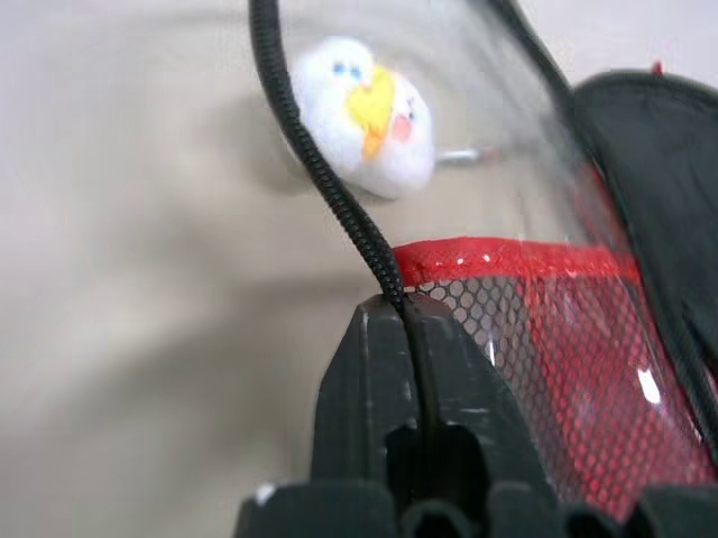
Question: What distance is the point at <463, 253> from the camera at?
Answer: 11.2 centimetres

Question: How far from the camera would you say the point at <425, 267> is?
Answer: 10.6 centimetres

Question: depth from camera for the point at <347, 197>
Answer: 9.0 centimetres

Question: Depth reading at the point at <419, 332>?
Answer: 7.3 centimetres

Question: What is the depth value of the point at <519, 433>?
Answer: 6.1 centimetres

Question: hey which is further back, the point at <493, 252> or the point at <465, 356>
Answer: the point at <493, 252>

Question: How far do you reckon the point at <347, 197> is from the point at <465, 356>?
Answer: 4.0 centimetres

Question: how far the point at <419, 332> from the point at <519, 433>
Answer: 2.1 centimetres

